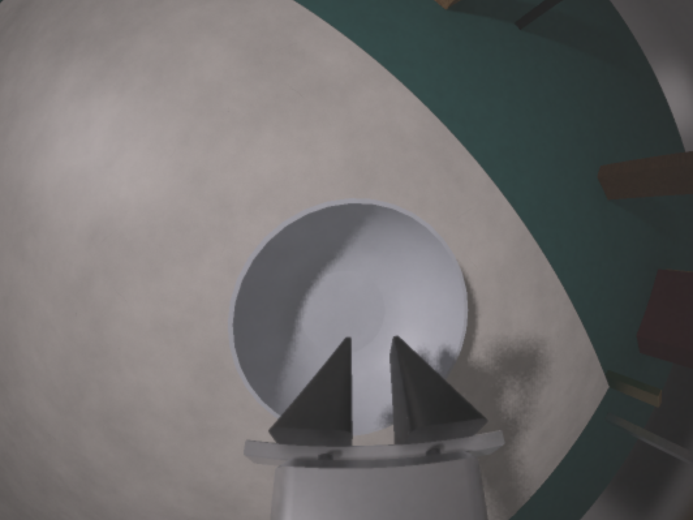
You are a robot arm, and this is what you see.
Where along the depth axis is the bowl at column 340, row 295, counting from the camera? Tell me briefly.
About 219 mm.
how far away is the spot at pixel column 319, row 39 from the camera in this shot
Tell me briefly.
Around 206 mm.
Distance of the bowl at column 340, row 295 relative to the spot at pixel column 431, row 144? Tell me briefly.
Around 149 mm, point to point.
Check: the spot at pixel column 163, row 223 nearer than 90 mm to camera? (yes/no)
No.
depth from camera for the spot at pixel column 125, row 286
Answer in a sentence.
Its depth is about 183 mm.
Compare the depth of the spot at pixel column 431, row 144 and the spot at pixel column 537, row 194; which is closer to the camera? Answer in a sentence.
It's the spot at pixel column 431, row 144.
